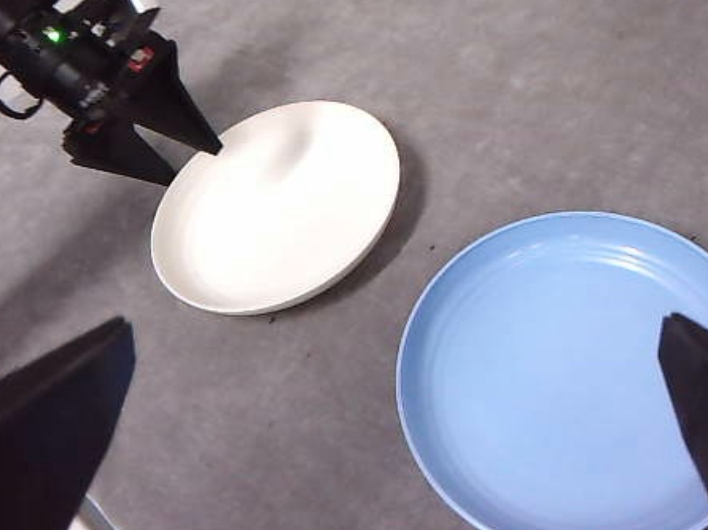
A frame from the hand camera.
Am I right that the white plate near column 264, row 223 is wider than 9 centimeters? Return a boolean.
true

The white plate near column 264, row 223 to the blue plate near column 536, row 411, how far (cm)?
25.4 centimeters

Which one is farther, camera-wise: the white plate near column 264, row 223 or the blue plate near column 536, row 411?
the white plate

